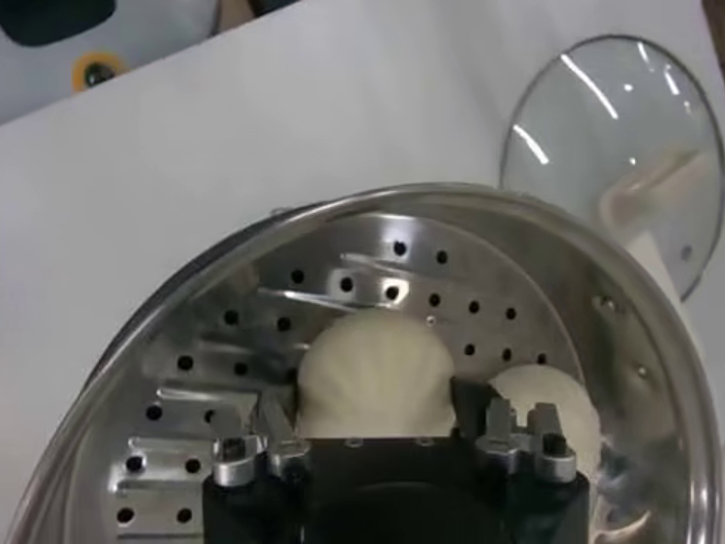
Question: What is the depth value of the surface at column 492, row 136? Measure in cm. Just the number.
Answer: 44

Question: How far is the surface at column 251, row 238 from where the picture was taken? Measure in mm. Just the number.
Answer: 166

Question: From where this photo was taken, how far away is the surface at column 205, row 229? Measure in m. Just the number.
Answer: 0.36

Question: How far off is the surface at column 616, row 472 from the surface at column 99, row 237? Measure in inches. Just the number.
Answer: 14

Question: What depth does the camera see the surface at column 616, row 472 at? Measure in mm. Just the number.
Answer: 270

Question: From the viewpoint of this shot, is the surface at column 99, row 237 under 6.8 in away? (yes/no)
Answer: no

